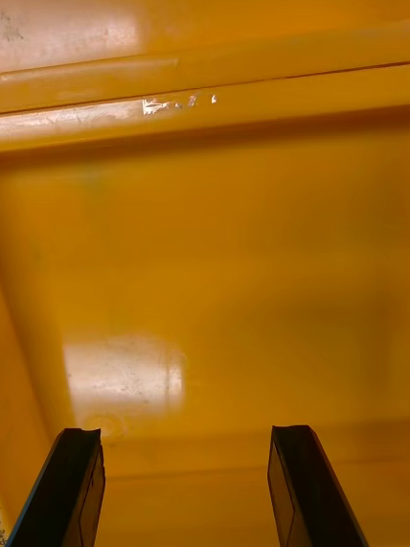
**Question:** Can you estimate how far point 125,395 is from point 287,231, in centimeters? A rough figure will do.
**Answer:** 17 centimeters

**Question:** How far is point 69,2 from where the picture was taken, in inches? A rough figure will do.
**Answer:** 8 inches

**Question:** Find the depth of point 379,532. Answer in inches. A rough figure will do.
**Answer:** 11 inches

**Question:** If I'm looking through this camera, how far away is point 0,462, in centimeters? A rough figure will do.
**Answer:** 25 centimeters

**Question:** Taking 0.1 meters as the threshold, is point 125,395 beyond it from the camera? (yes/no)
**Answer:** yes

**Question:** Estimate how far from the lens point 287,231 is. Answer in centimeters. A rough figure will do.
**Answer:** 24 centimeters

